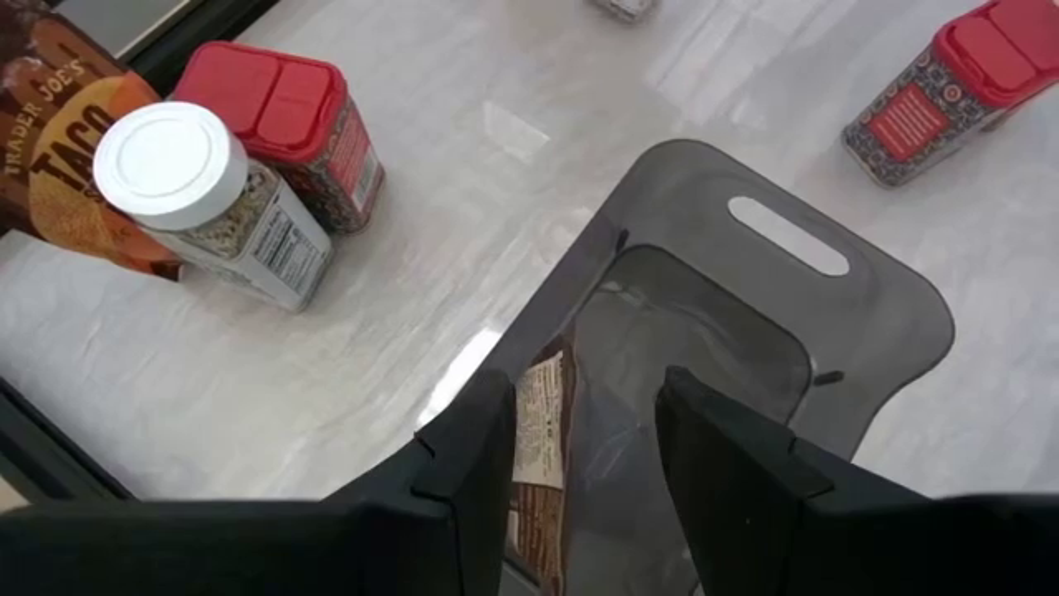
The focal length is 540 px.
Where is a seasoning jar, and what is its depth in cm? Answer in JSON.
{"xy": [207, 199], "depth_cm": 18.3}
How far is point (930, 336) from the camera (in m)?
0.211
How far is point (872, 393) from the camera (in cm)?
23.7
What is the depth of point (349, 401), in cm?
26.8
